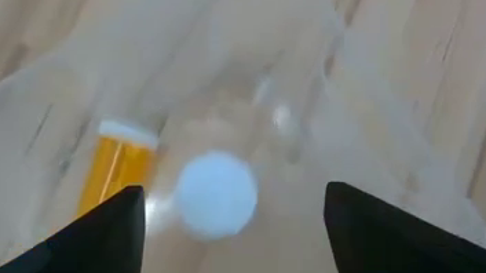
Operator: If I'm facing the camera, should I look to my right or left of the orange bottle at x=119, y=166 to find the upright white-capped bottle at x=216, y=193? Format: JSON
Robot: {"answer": "left"}
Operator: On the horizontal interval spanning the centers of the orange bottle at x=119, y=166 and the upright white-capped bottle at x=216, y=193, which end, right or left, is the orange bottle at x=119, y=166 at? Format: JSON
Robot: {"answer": "left"}
